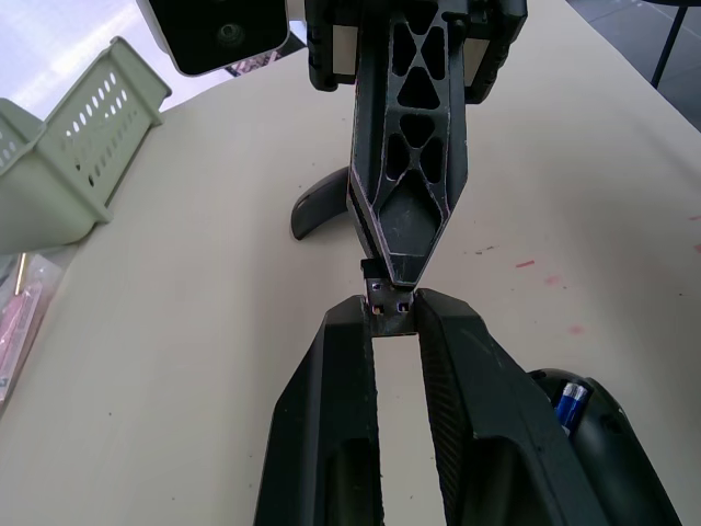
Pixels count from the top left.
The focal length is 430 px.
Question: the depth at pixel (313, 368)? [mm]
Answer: 71 mm

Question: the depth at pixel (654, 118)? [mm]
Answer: 299 mm

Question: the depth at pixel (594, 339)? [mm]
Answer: 230 mm

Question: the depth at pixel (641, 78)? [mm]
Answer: 326 mm

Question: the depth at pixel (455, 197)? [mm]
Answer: 104 mm

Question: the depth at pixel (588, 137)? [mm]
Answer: 313 mm

